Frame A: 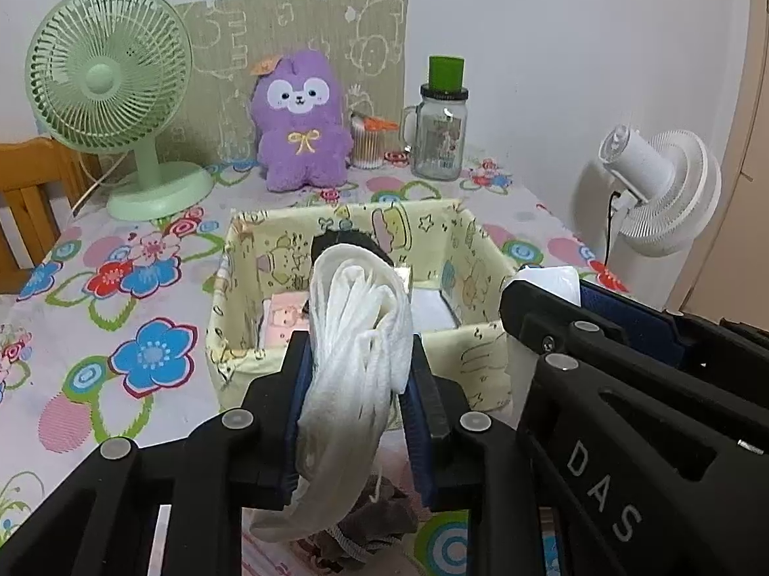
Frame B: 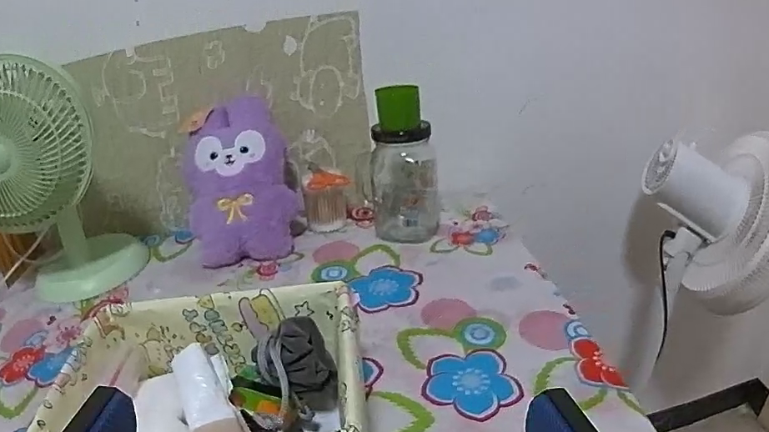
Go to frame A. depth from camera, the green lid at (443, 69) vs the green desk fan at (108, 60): farther
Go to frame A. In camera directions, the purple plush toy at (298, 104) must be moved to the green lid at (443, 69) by 0.206 metres to the right, 0.048 metres up and 0.026 metres back.
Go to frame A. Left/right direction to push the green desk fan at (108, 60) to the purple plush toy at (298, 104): right.
